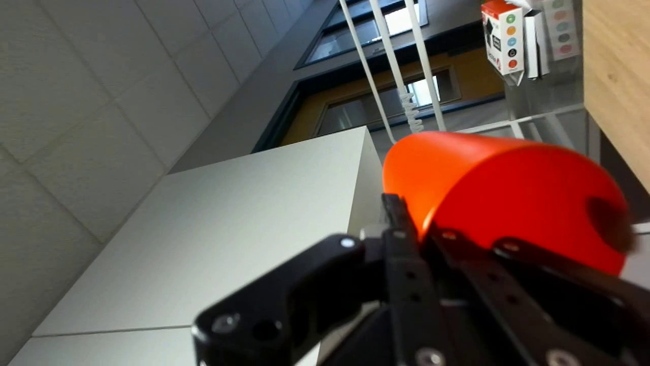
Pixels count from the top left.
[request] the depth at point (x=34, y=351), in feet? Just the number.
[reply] 3.0
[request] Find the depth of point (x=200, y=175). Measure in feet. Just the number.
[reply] 4.3
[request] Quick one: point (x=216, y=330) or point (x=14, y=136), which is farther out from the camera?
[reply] point (x=14, y=136)
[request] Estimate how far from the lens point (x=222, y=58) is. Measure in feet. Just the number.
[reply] 8.1
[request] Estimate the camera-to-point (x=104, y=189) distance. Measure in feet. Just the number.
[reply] 4.9
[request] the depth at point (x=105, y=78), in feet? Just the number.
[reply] 5.2
